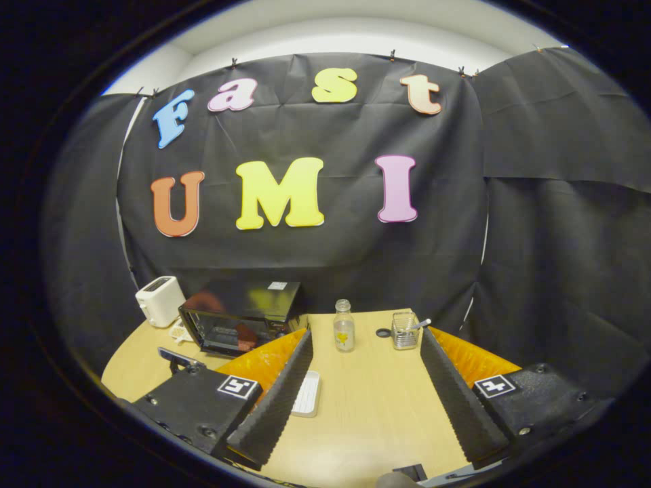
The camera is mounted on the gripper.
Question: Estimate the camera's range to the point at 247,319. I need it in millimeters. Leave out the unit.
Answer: 471

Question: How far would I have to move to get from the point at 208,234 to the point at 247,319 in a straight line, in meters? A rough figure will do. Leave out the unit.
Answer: 0.54

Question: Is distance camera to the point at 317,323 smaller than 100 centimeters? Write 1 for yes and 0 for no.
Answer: 1

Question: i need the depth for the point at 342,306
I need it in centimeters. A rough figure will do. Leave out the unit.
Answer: 52

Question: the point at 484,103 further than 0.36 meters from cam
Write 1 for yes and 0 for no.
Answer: 1

